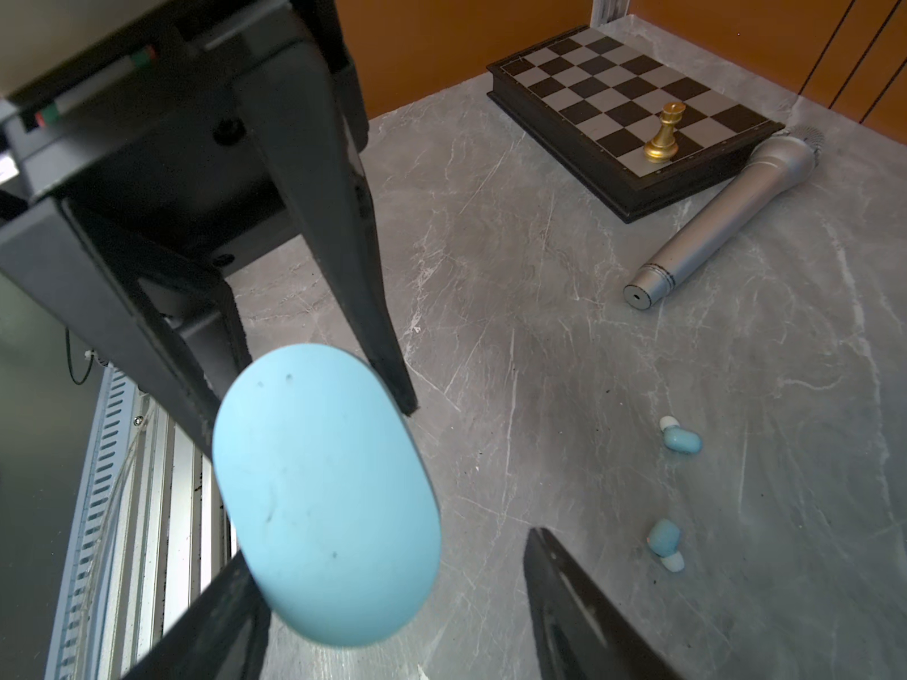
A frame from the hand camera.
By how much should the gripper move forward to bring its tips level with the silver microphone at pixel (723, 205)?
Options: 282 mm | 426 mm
282 mm
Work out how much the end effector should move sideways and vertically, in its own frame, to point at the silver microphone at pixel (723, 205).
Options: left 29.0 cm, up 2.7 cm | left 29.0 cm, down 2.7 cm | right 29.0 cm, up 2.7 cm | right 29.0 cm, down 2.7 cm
right 29.0 cm, up 2.7 cm
